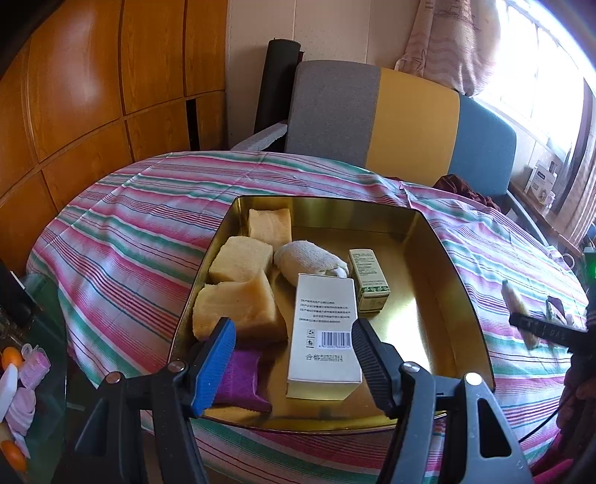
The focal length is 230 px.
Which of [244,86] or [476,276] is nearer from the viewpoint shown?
[476,276]

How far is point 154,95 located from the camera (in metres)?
0.638

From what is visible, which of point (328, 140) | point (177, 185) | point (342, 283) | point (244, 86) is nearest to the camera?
point (342, 283)

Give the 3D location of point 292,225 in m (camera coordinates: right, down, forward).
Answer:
(-0.001, -0.051, 0.337)

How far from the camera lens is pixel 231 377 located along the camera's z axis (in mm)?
149

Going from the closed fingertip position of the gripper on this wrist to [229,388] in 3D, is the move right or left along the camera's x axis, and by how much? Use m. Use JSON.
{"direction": "left", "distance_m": 0.047}

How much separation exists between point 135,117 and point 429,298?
105.5 centimetres

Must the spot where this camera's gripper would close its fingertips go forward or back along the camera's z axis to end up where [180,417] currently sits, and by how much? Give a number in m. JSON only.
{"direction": "back", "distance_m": 0.082}

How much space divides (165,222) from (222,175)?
0.185 metres

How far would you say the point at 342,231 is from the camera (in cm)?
33.7

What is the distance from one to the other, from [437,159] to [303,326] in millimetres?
1010

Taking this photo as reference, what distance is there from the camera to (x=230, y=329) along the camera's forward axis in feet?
0.349

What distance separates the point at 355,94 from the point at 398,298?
36.28 inches

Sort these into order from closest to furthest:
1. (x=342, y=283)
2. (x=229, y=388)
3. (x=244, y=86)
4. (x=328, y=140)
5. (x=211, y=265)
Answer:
(x=229, y=388) → (x=342, y=283) → (x=211, y=265) → (x=328, y=140) → (x=244, y=86)

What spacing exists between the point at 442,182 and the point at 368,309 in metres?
0.656

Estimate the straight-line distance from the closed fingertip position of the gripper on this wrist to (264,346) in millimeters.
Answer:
61

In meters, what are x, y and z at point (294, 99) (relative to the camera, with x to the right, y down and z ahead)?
(0.005, -0.726, 0.852)

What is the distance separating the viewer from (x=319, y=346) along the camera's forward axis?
5.93 inches

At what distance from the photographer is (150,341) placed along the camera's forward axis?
19.6 centimetres

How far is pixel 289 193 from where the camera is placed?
0.415 metres

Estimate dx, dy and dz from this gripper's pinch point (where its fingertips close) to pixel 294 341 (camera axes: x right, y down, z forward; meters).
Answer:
(0.001, 0.022, 0.022)

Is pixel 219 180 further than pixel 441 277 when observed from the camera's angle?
Yes

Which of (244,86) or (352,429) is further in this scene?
(244,86)

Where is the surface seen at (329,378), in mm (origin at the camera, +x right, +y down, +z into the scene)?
(23, 77, 133)

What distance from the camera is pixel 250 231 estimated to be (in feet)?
0.911

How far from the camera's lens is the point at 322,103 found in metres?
0.829

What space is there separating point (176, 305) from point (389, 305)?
24.6 cm
